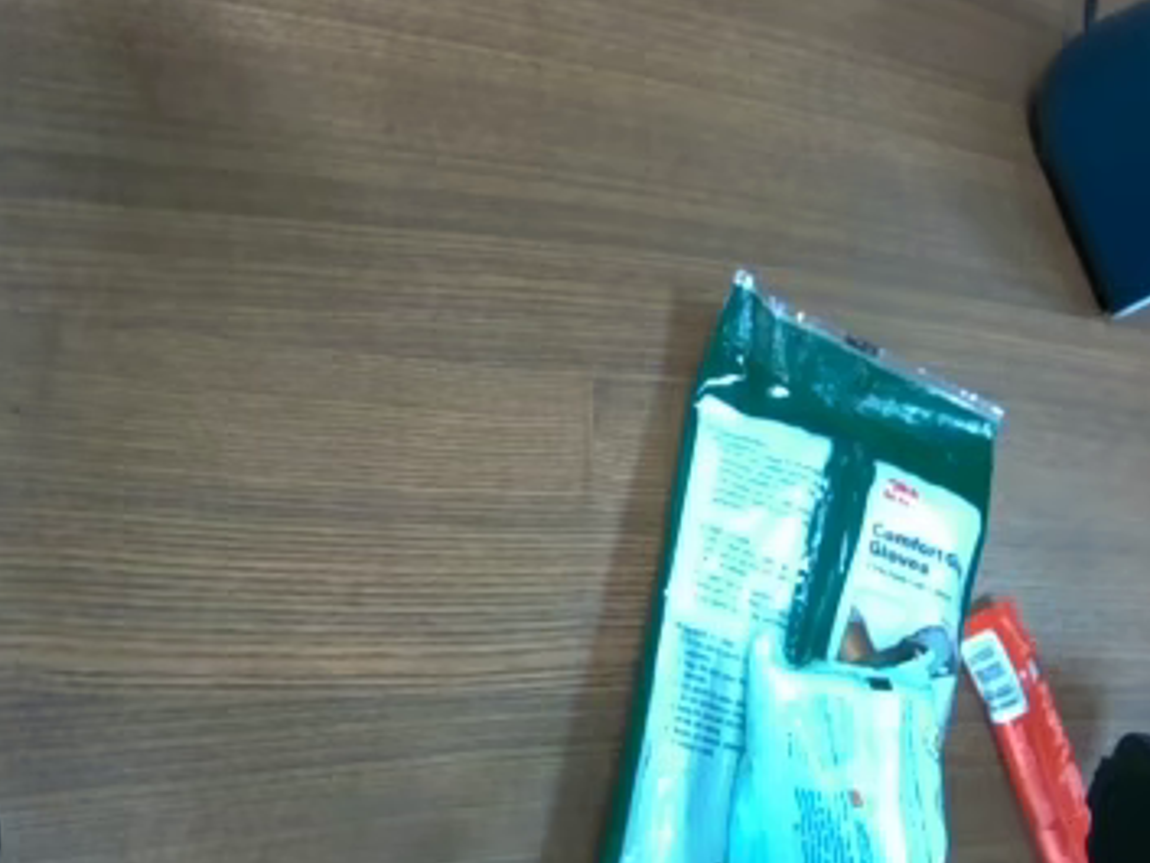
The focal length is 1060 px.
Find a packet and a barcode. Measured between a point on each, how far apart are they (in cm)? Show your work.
Packet: pixel (835, 454), depth ≈ 37.0 cm
Barcode: pixel (985, 659), depth ≈ 39.7 cm
Difference across the image ≈ 10.1 cm
Depth difference = 39.7 − 37.0 = 2.7 cm
Distance = √(difference across the image² + depth difference²) = √(10.1² + 2.7²) = 10.5 cm
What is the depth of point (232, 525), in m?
0.298
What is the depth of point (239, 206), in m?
0.313
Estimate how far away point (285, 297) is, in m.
0.314
